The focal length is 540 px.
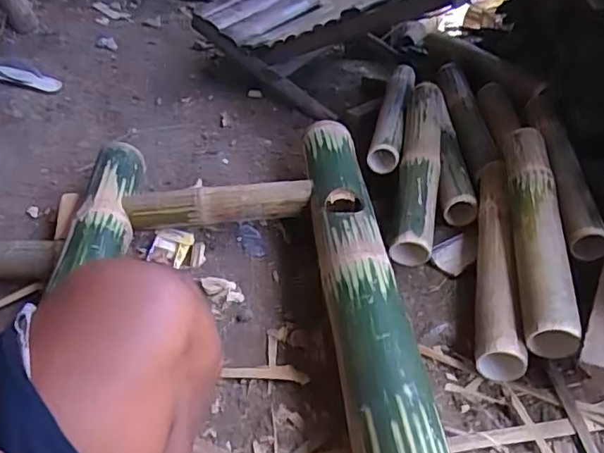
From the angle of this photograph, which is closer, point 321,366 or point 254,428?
point 254,428

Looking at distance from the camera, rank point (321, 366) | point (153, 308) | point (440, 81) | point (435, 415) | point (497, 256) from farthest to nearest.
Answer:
point (440, 81)
point (497, 256)
point (321, 366)
point (435, 415)
point (153, 308)

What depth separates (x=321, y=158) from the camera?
1069 millimetres

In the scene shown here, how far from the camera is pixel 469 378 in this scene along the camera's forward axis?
2.602 feet

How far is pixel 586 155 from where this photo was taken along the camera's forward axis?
108.7 centimetres

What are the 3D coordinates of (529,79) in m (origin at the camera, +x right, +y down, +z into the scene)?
(0.566, -0.366, 1.360)

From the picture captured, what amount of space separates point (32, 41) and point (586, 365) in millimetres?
2112

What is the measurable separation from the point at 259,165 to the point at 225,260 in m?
0.337

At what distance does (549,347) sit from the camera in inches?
29.34

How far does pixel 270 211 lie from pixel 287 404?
37.0cm

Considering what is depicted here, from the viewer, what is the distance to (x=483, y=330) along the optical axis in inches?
31.89

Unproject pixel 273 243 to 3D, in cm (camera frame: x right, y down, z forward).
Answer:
(-5.3, 3.2, 102.2)

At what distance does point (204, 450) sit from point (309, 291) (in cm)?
30.9

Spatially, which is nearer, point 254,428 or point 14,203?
point 254,428

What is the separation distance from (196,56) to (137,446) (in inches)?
75.05

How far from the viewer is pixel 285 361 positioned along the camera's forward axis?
844mm

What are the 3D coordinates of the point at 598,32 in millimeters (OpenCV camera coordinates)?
(686, -451, 1269)

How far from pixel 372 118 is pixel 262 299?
76.4cm

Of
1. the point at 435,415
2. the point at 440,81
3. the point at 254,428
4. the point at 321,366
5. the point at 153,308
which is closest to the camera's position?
the point at 153,308

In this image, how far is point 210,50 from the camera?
1.922 metres

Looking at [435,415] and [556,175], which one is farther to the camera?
[556,175]

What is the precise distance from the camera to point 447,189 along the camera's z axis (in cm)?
109.3

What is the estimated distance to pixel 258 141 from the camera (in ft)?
4.517
